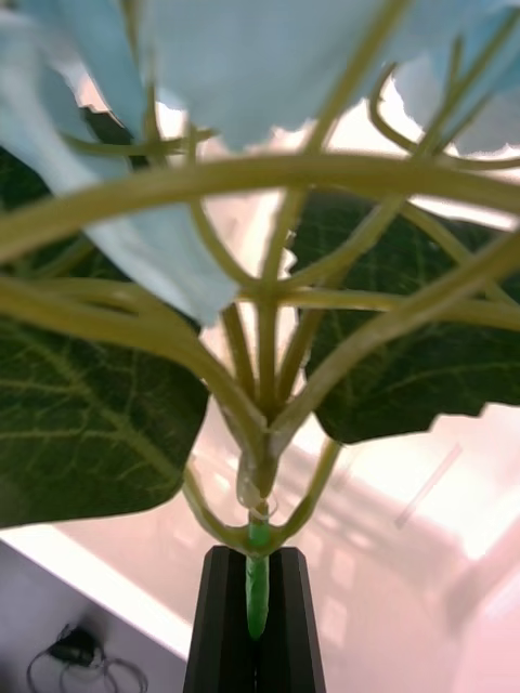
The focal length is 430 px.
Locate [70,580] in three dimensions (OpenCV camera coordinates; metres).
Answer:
(-0.182, 0.229, 0.410)

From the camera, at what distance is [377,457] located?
28.0 cm

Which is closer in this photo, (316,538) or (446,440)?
(446,440)

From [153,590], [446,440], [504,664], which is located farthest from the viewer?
[153,590]

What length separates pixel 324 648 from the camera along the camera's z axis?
13.29 inches

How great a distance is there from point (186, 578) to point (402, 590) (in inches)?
7.06

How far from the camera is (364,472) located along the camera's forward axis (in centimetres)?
28.5

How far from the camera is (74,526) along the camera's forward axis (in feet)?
1.283

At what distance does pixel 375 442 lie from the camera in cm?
28.4

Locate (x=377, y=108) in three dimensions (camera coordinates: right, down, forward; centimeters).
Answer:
(6.5, -13.0, 22.9)

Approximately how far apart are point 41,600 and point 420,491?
0.466 metres

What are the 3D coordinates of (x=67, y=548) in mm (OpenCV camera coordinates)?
(-181, 192, 401)

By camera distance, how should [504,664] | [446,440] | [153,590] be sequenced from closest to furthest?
[446,440] → [504,664] → [153,590]

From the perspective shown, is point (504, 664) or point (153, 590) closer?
point (504, 664)

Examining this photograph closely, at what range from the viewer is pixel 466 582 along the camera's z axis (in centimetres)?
29.1

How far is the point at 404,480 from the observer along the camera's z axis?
27.9cm

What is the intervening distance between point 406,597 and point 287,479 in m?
0.122

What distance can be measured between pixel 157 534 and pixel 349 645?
0.177m

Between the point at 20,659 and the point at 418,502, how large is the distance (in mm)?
568

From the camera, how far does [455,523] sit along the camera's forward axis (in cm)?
27.6

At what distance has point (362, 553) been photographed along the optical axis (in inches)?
11.81

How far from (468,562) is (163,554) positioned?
0.242 metres

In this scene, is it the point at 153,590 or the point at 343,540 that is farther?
the point at 153,590
